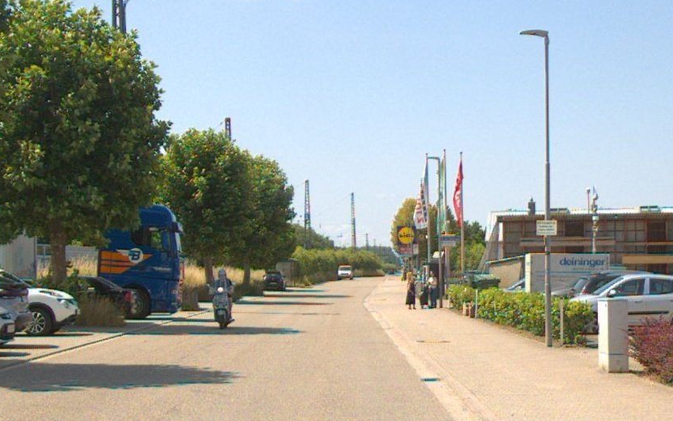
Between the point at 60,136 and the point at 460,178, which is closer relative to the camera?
the point at 60,136

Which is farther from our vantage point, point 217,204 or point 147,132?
point 217,204

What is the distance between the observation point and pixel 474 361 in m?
22.5

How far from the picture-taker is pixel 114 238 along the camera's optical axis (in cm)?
4402

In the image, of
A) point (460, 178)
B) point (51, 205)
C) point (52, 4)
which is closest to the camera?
point (51, 205)

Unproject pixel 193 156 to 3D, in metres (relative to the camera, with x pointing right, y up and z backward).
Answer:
(-7.73, 2.77, -71.63)

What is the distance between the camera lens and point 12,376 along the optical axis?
20.0 m

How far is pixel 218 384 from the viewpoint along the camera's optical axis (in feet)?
60.5

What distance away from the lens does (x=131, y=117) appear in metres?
36.9

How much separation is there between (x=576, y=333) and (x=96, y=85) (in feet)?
49.8

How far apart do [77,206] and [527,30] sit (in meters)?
15.7

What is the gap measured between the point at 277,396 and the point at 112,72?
2146 cm

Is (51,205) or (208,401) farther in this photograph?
(51,205)

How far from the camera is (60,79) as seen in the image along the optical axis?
3643 cm

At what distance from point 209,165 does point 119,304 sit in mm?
34031

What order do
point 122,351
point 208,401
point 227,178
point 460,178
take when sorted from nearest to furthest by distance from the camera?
point 208,401
point 122,351
point 227,178
point 460,178

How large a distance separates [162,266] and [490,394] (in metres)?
29.0

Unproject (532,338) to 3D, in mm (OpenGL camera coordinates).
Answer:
(4634, -2881, -30691)

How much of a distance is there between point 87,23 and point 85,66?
1552 millimetres

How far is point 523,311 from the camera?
3420 cm

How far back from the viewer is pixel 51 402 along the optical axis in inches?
629

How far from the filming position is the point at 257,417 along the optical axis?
14031 millimetres

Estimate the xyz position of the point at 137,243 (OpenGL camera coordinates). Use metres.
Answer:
(-6.65, -1.08, -44.19)
